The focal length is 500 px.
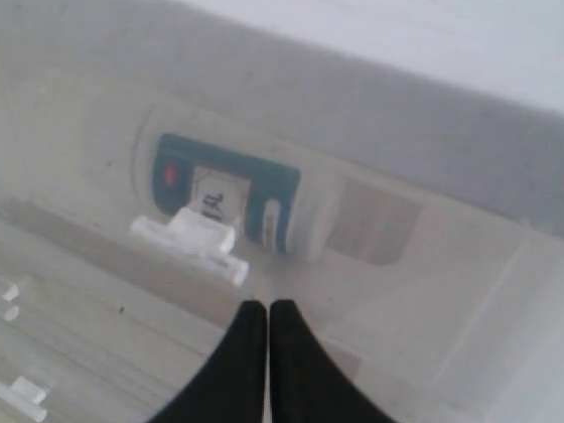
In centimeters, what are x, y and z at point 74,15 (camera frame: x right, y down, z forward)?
(-3.5, -3.3, 8.4)

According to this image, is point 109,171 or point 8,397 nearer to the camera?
point 109,171

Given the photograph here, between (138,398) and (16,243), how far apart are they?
0.07 metres

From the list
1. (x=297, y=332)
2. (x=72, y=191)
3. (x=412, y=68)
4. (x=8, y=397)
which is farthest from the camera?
(x=8, y=397)

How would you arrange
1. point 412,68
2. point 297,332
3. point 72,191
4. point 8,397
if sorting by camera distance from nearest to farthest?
point 412,68
point 297,332
point 72,191
point 8,397

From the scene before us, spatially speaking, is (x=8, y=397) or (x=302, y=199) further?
(x=8, y=397)

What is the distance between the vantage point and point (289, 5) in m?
0.07

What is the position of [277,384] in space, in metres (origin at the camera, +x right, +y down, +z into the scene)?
(-0.001, 0.030, 0.089)

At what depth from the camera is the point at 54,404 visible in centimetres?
22.3

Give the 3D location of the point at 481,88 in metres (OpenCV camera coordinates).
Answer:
(0.024, -0.015, 0.061)

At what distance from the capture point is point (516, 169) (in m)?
0.06

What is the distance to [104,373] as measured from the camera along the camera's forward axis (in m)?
0.19

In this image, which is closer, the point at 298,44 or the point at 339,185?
the point at 298,44

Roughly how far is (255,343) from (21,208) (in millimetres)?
101

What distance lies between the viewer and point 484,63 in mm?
65

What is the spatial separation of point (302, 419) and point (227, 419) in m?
0.01

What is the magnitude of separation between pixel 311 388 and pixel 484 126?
0.05 metres

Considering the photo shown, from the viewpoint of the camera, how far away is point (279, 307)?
0.11m

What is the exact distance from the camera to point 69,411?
0.22 m

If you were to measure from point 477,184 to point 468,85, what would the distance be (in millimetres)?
13

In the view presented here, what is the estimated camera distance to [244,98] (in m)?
0.08

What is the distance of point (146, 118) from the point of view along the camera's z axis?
11.2cm

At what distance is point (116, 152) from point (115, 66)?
1.56 inches
